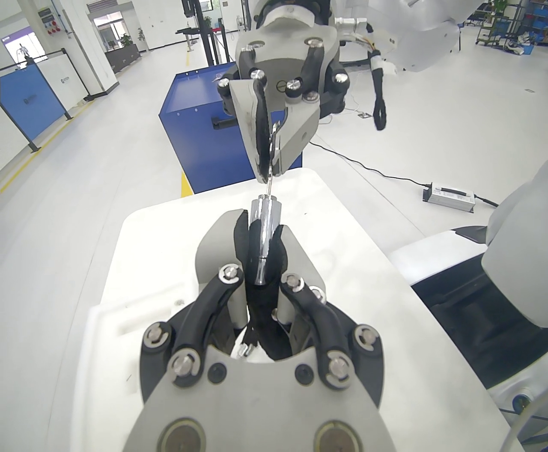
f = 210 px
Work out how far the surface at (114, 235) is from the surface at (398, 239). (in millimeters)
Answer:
About 1853 mm
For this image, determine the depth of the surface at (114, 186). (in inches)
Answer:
About 74.4 in
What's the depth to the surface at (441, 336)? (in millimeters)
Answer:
About 299 mm
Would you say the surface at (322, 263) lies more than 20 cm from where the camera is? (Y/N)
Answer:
Y
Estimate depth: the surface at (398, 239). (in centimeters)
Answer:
About 113.5 cm
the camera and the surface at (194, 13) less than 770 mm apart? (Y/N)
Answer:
N
